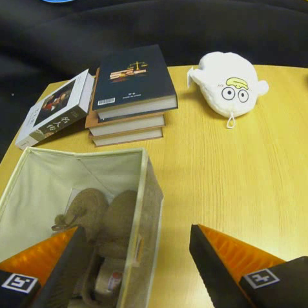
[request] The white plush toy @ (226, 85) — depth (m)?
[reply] 0.413 m.
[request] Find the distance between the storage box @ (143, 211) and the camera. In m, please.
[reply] 0.218 m.
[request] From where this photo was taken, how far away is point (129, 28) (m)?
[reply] 0.577 m.
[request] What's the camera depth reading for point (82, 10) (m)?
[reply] 0.500 m.
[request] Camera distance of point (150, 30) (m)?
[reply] 0.585 m.
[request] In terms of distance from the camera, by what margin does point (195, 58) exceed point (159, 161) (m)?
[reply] 0.246 m.
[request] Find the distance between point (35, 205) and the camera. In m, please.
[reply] 0.295 m.
